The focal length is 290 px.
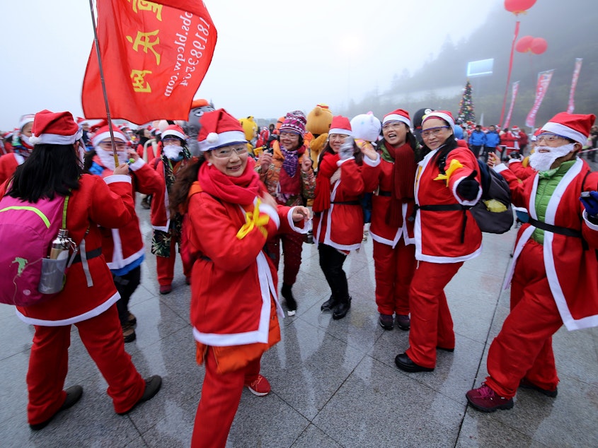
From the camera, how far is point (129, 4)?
2053mm

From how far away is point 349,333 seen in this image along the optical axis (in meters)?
2.78

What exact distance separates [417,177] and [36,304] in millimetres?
2687

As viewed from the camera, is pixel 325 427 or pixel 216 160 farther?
pixel 325 427

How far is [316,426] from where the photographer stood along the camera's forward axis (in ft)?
6.20

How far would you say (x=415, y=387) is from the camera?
2.17 metres

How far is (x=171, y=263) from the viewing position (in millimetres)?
3535

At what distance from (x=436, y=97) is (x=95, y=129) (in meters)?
39.1

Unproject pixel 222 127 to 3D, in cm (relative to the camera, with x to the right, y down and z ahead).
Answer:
(-40, -51, 152)

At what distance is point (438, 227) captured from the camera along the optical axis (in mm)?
2152

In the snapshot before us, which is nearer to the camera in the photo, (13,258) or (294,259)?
(13,258)

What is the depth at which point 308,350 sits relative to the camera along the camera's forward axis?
8.39 ft

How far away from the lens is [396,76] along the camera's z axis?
54.7 m

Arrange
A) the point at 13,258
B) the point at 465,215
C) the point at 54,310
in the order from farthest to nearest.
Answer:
the point at 465,215
the point at 54,310
the point at 13,258

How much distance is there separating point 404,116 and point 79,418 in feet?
11.2

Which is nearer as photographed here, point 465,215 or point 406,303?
point 465,215

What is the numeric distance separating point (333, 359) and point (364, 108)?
4586cm

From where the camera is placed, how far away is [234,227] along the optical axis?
1.43m

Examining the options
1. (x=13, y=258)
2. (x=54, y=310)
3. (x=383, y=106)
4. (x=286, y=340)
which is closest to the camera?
(x=13, y=258)

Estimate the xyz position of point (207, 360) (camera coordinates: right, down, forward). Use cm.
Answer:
(-49, 73, 155)

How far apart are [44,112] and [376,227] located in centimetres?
250

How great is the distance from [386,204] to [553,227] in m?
1.19

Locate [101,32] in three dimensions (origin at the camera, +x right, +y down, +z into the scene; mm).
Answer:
(-1409, -1371, 2057)
